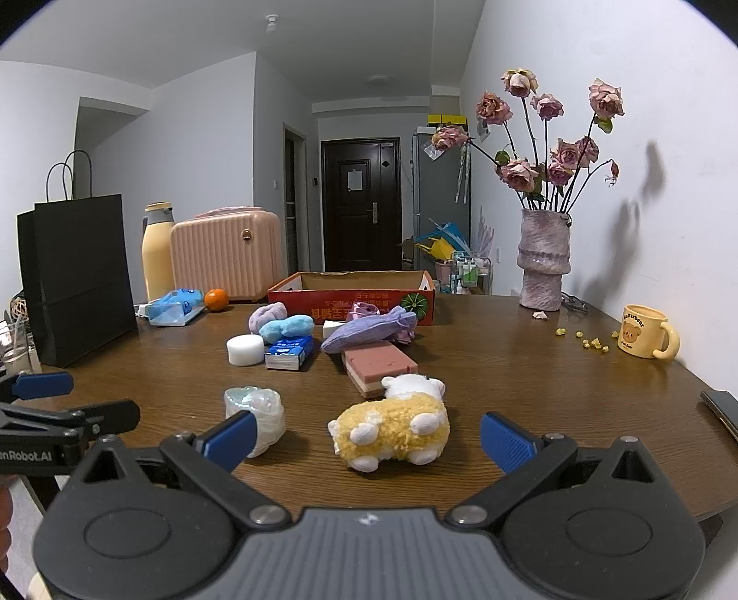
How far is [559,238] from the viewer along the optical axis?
0.68 metres

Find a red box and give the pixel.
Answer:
(353,303)

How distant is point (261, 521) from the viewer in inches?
2.13

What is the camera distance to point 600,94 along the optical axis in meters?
0.41

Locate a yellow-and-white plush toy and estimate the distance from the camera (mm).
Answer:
[392, 427], 275 mm

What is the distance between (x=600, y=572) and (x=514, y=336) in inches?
24.07

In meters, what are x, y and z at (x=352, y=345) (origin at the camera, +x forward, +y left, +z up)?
(0.475, 0.025, -0.016)

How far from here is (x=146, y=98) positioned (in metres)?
2.46

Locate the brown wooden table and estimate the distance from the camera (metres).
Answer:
(531, 393), 0.400 metres

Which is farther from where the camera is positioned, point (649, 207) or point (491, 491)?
point (649, 207)

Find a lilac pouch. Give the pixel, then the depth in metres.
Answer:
(365, 333), 0.468 metres

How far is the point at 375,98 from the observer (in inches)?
157.81

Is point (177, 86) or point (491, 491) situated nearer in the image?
point (491, 491)

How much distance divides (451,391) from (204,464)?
374mm

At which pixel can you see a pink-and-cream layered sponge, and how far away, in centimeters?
[376, 367], 41.1 centimeters

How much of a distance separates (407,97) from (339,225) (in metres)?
2.19

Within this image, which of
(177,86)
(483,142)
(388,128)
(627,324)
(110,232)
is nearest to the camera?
(627,324)

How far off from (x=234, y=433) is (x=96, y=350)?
0.69m

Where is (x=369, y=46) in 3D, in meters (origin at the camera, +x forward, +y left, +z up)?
(2.469, 0.009, 2.784)

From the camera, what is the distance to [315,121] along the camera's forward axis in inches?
171.93

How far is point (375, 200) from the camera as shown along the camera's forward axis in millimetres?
4819

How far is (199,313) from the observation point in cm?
78.9
